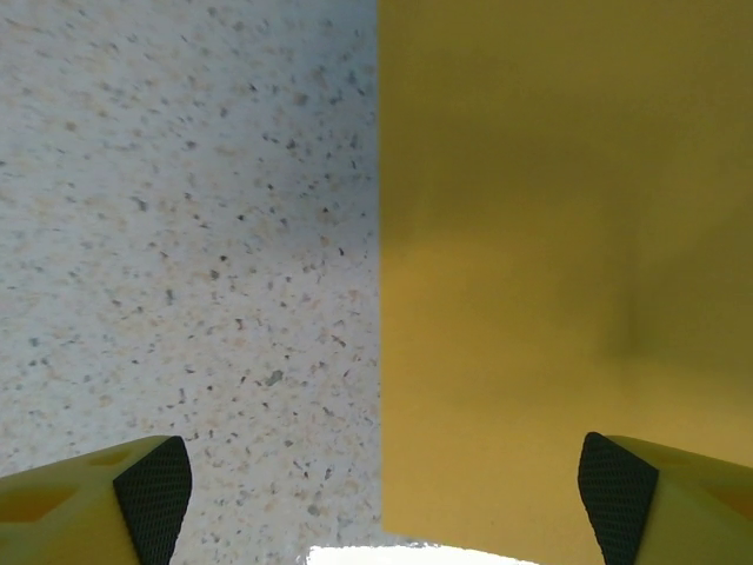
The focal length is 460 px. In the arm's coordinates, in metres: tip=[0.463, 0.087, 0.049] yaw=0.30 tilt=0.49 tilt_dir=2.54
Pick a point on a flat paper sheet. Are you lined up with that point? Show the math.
Flat paper sheet: at (565, 237)
Where the gripper would land: (429, 398)
Offset right in the picture: about 0.036 m
Offset up in the picture: about 0.044 m
Picture right, in the arm's axes = (cos(yaw), sin(yaw)) = (cos(0.30), sin(0.30)) = (0.955, 0.296)
Picture up, in the arm's axes = (-sin(yaw), cos(yaw)) = (-0.296, 0.955)
Move = offset right * picture right + offset up * picture up = 0.036 * (0.955, 0.296) + 0.044 * (-0.296, 0.955) = (0.021, 0.053) m
Goal = tip + move = (0.463, 0.087) + (0.021, 0.053) = (0.484, 0.140) m
Length of the move = sqrt(0.021^2 + 0.053^2) = 0.057 m
Lined up (within 0.02 m)? 0.057 >= 0.02, so no
